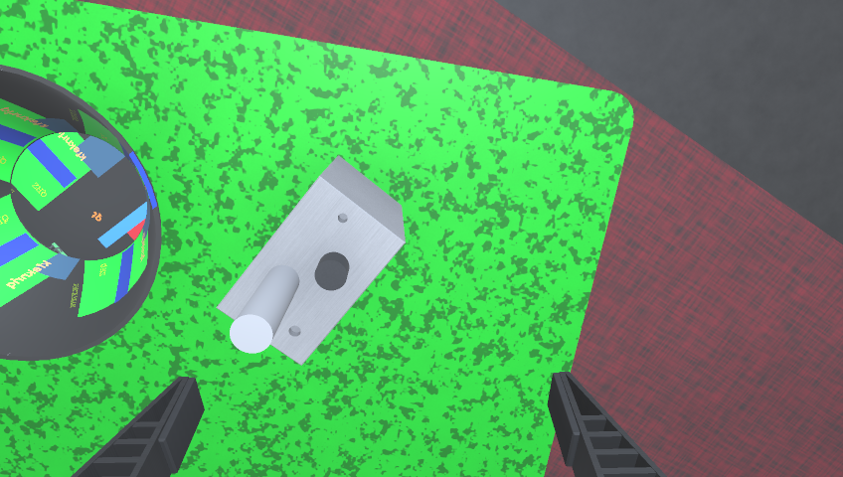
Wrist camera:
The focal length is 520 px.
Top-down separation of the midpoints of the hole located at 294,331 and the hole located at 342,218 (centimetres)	5.5
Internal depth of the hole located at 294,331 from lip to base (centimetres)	0.4
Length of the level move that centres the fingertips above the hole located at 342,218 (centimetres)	3.6
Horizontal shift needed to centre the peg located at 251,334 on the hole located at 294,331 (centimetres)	2.4
